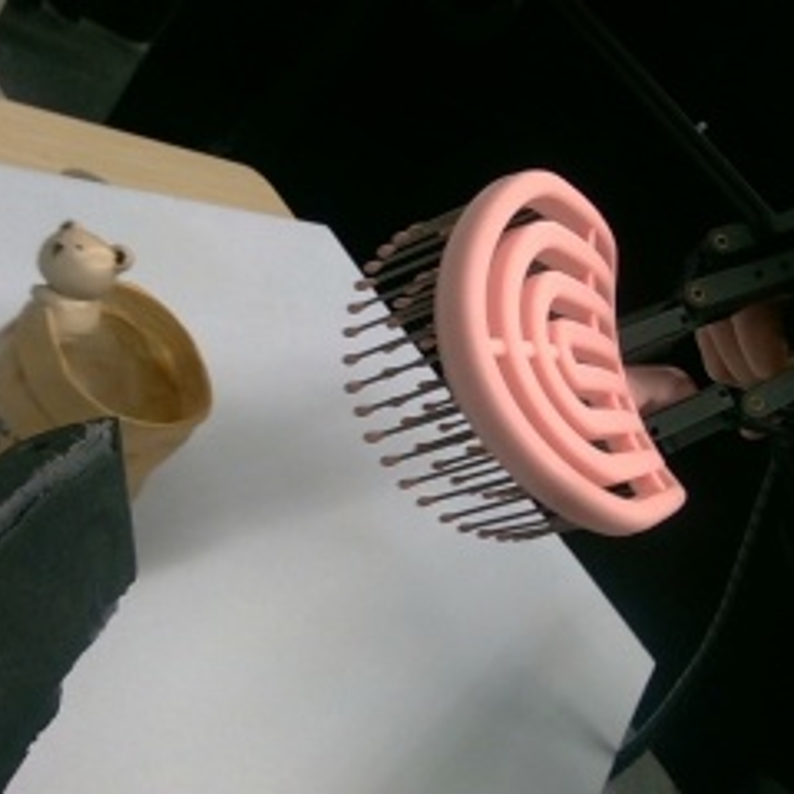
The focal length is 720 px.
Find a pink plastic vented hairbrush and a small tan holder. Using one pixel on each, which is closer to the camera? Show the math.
Pink plastic vented hairbrush: pixel (537, 458), depth ~ 11.9 cm
Small tan holder: pixel (94, 355), depth ~ 31.4 cm
Comparison: 11.9 < 31.4
Answer: pink plastic vented hairbrush
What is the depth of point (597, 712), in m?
0.503
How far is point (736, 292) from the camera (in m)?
0.244
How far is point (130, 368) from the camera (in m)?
0.315
